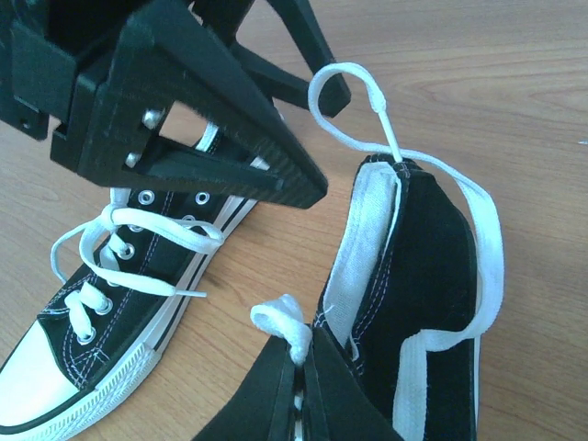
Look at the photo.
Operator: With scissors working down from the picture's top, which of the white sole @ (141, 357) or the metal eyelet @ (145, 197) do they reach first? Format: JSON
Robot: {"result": "the metal eyelet"}
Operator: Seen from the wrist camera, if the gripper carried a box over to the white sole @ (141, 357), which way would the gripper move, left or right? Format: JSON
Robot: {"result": "left"}
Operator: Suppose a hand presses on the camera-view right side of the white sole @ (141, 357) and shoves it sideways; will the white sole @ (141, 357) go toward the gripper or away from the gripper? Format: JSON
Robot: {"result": "away from the gripper"}
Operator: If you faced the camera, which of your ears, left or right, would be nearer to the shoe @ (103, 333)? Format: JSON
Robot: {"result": "right"}
